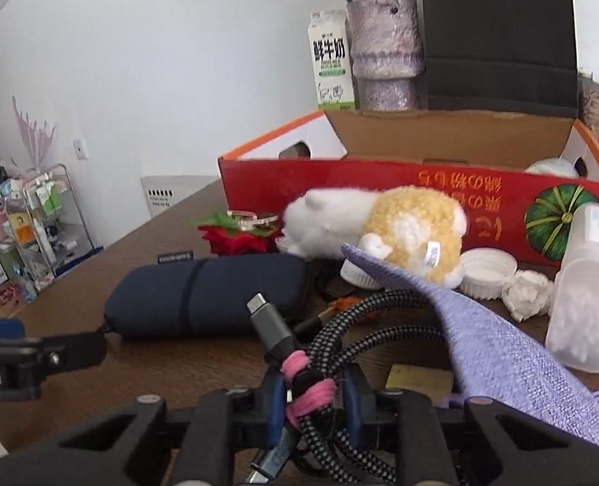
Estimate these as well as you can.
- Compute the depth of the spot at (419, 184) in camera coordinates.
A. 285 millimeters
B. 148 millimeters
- A
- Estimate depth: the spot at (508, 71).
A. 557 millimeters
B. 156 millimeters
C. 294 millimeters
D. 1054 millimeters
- A
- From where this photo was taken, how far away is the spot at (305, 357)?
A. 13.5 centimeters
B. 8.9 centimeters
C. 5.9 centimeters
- A
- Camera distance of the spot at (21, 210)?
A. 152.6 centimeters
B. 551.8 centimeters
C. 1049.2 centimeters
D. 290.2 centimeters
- A
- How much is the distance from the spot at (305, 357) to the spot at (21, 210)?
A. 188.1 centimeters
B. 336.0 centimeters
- A
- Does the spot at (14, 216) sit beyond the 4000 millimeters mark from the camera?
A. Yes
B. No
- B
